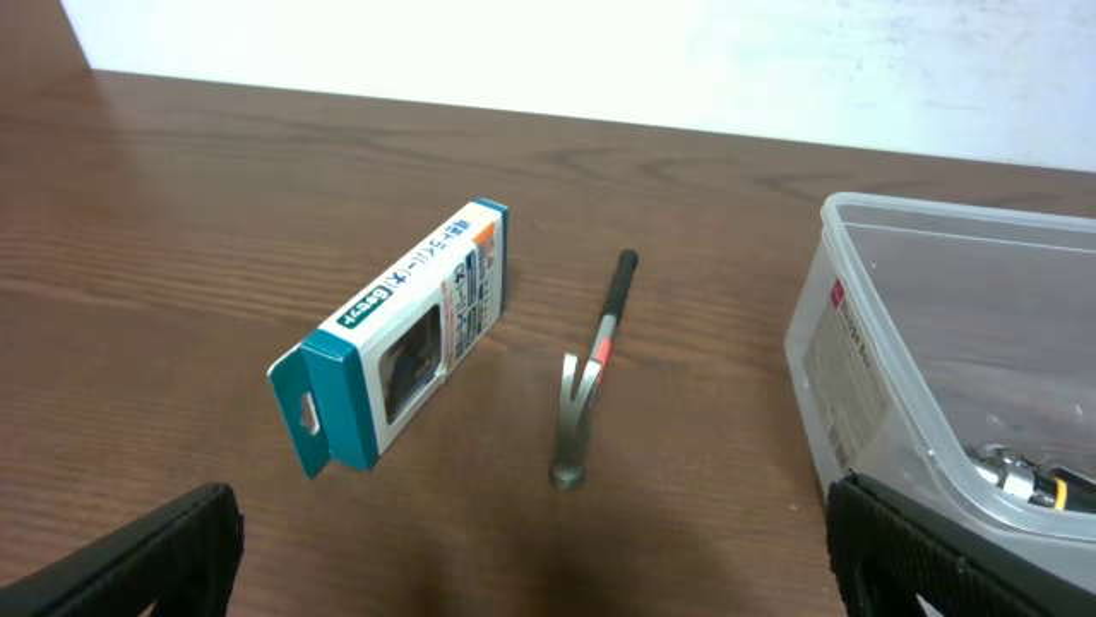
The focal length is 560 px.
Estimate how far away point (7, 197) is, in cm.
41.5
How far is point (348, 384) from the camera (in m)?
0.221
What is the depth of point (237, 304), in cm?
34.4
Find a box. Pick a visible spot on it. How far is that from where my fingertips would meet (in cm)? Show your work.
Where the fingertips would meet: at (546, 506), depth ≈ 9.5 cm
Box: at (355, 379), depth ≈ 22.4 cm
Forward = object depth - fingertip depth = 22.4 - 9.5 = 12.9 cm
Right of the fingertips ≈ -7.8 cm
Down from the fingertips ≈ -0.6 cm
Distance = √(forward² + right² + down²) = √(12.9² + (-7.8)² + (-0.6)²) = 15.1 cm
